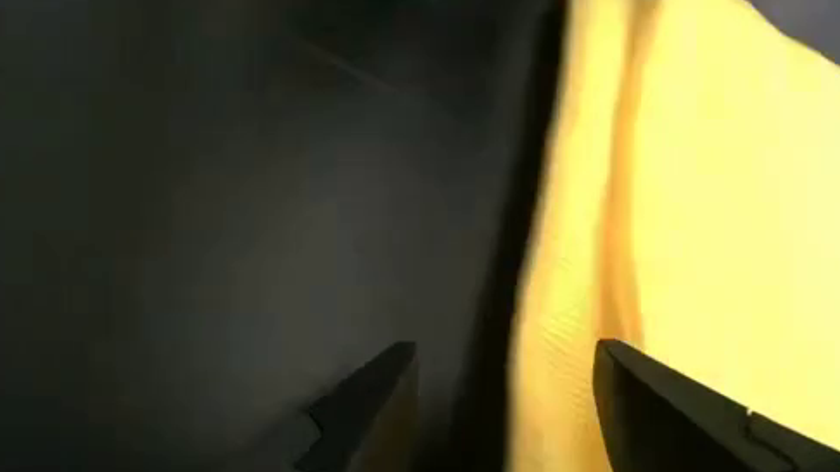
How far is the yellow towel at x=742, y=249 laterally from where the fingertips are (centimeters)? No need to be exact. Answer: 9cm right.
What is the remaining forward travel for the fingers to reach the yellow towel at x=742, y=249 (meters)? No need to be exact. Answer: 0.08m.
